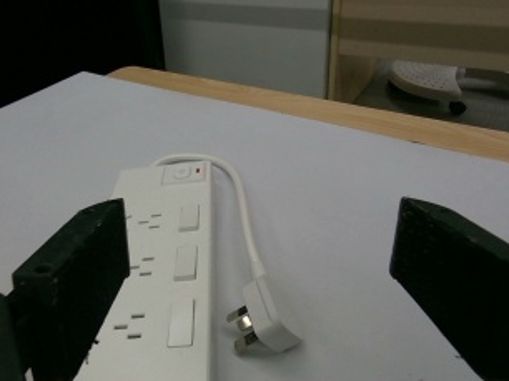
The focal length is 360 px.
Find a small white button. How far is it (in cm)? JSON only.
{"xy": [183, 305], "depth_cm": 21.2}
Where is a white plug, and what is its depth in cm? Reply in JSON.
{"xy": [266, 323], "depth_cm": 19.0}
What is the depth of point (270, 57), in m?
1.53
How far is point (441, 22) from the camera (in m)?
1.22
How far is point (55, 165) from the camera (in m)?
0.40
